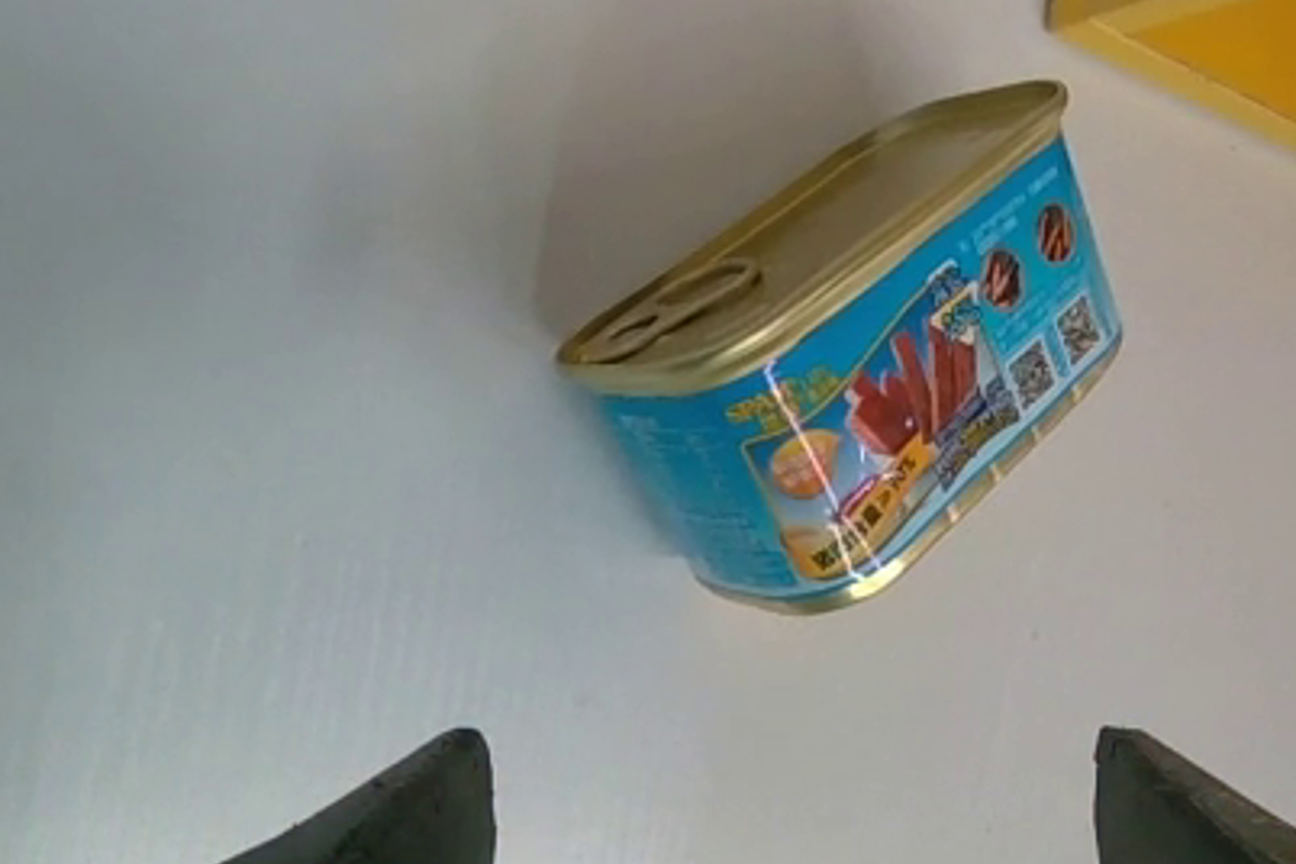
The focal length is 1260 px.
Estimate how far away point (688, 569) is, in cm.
24.2
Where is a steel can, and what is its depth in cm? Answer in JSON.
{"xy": [839, 369], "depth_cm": 19.4}
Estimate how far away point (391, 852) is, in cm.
11.3
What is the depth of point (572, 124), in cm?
21.8
